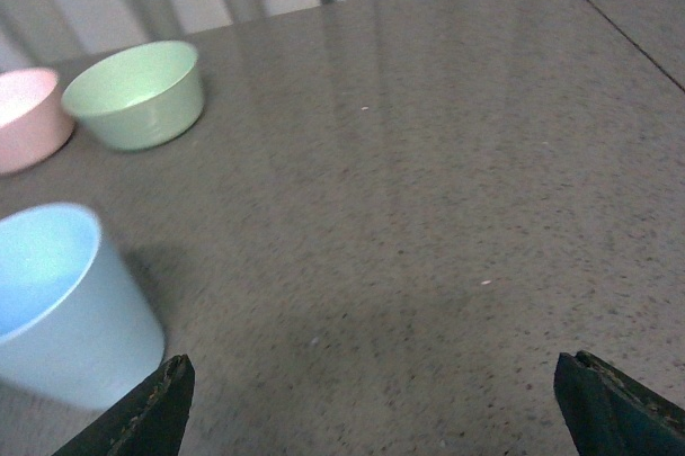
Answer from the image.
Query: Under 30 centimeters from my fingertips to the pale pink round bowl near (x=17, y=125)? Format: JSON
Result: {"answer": false}
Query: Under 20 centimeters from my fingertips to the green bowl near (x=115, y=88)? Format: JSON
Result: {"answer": false}
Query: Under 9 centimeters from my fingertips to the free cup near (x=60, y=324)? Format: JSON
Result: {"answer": false}
